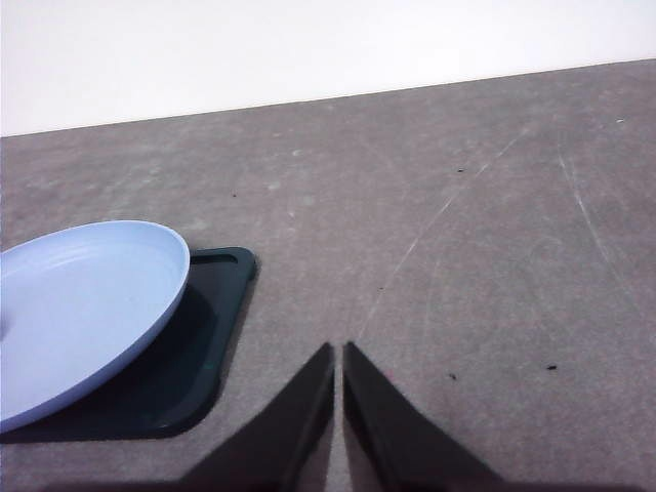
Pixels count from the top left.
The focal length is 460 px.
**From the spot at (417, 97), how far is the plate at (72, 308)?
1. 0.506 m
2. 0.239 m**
1. 0.506 m

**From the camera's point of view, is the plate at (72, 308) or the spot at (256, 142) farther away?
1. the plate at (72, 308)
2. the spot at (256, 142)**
2. the spot at (256, 142)

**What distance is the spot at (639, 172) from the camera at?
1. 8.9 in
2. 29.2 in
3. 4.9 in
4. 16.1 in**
4. 16.1 in

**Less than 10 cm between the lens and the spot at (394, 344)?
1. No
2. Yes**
1. No

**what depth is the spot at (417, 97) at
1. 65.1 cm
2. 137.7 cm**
1. 65.1 cm

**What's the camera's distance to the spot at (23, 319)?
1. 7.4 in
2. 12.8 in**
2. 12.8 in

